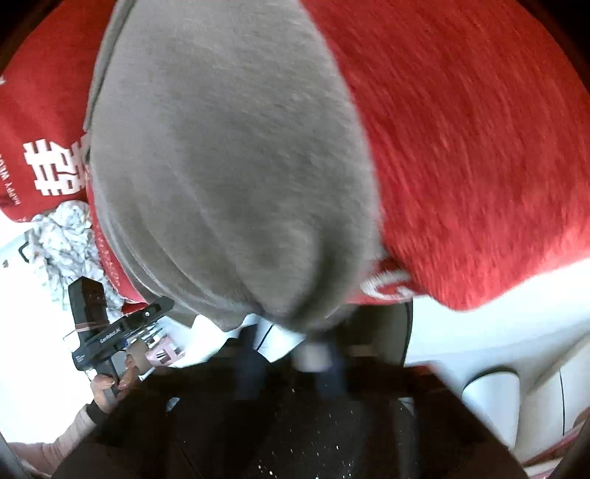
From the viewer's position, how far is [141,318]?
180 millimetres

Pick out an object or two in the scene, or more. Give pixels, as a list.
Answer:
- white cylinder (490,398)
- crumpled white patterned cloth (63,236)
- dark seat (393,335)
